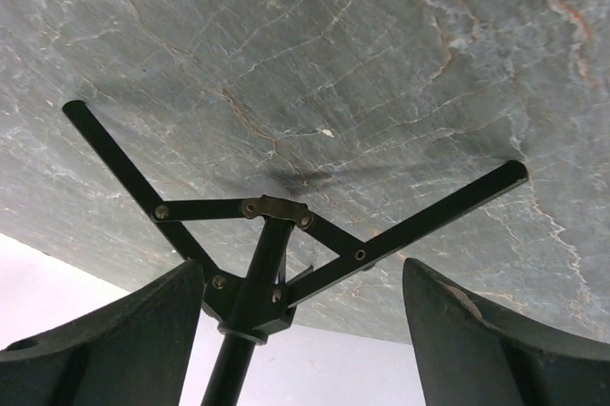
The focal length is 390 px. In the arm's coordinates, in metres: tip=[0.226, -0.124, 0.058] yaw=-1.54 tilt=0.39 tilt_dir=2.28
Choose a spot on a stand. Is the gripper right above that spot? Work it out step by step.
Stand: at (251, 301)
Where the gripper would land: (333, 168)
Error right in the picture ≈ -0.017 m
Error up in the picture ≈ -0.018 m
Picture right, in the arm's axes = (cos(yaw), sin(yaw)) = (cos(-1.54), sin(-1.54)) = (0.031, -1.000)
Picture up, in the arm's axes = (-sin(yaw), cos(yaw)) = (1.000, 0.031)
Move = error right · picture right + error up · picture up = -0.017 · (0.031, -1.000) + (-0.018) · (1.000, 0.031) = (-0.019, 0.016) m
Goal = tip + move = (0.226, -0.124) + (-0.019, 0.016) = (0.207, -0.108) m
Distance to move = √((-0.019)² + 0.016²) = 0.025 m
Lined up (within 0.02 m)? 0.025 ≥ 0.02, so no
